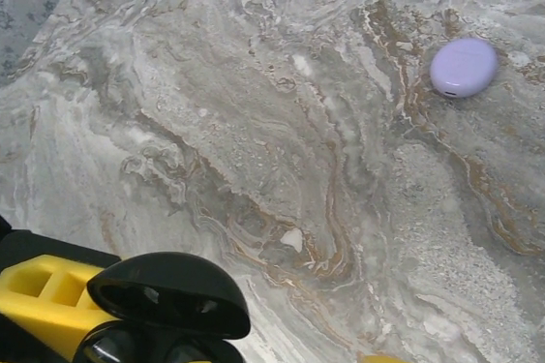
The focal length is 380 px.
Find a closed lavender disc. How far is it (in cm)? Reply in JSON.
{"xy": [464, 67], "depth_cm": 29.8}
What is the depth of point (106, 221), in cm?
40.3
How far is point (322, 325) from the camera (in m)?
0.297
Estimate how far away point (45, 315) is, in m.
0.110
